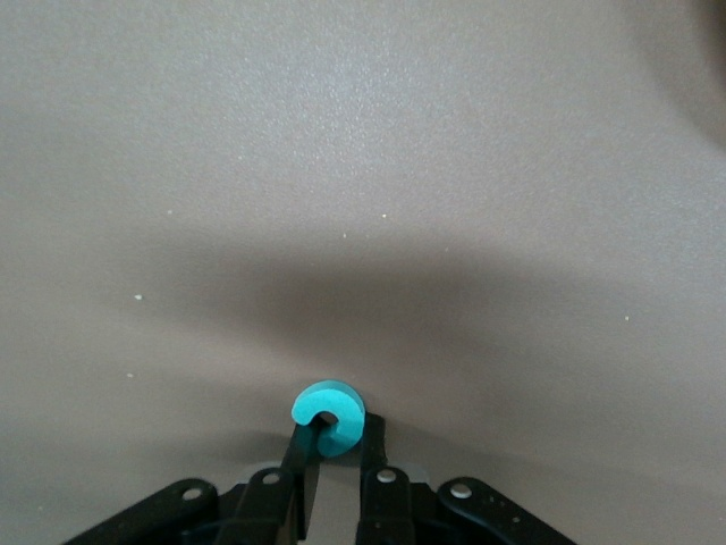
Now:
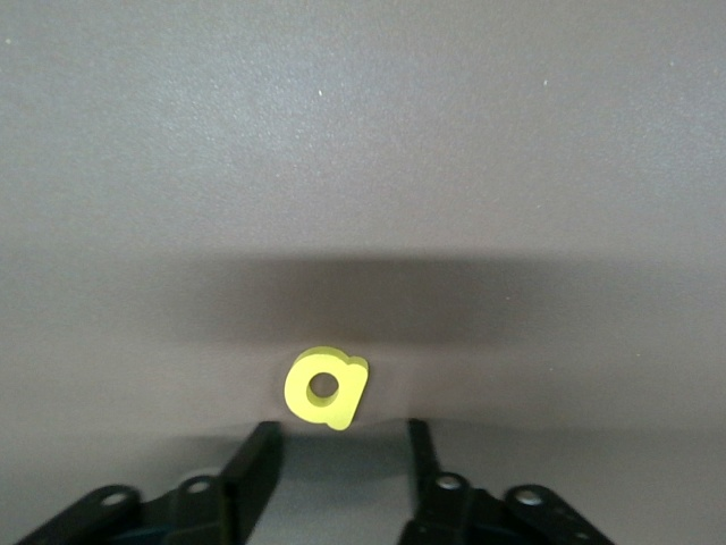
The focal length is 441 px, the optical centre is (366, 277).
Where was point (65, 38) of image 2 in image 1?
[432, 221]
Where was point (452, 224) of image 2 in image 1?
[698, 448]
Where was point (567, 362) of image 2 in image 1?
out of view
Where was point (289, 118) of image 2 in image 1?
[595, 332]
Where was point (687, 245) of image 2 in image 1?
out of view
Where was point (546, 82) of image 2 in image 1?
out of view
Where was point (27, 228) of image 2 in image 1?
[339, 365]
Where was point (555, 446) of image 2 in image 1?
out of view
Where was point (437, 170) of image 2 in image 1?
[702, 403]
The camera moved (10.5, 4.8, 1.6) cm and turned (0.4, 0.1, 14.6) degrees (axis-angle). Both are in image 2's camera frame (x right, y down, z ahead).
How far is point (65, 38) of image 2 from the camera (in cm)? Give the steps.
In image 1: (432, 221)
Lens distortion: small
Without the rotation = (432, 221) rotated by (-0.4, -0.1, -14.6) degrees = (415, 209)
Parallax in x = 415 - 65 = 350 px
Pixels from centre = 415 - 366 = 49 px
Depth = (focal length * move right - pixels from centre * move ahead) / parallax = (441 * 10.5 - 49 * 1.6) / 350 = (4630.5 - 78.4) / 350 = 4552.1 / 350 = 13.0 cm
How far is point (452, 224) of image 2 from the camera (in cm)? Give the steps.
In image 1: (698, 448)
Lens distortion: small
Without the rotation = (698, 448) rotated by (-0.4, -0.1, -14.6) degrees = (730, 362)
Parallax in x = 730 - 452 = 278 px
Pixels from centre = 730 - 366 = 364 px
Depth = (focal length * move right - pixels from centre * move ahead) / parallax = (441 * 10.5 - 364 * 1.6) / 278 = (4630.5 - 582.4) / 278 = 4048.1 / 278 = 14.6 cm
